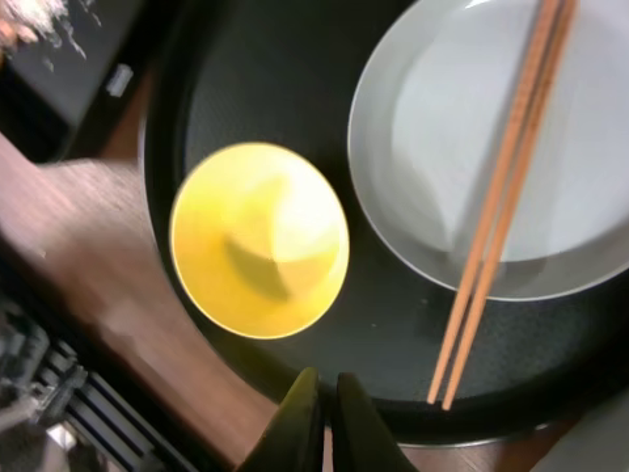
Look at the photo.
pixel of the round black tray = (395,344)
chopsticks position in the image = (506,197)
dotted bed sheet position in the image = not visible
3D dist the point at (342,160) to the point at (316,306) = 9.9 cm
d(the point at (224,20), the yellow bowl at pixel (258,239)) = 15.9 cm
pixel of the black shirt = no black shirt visible
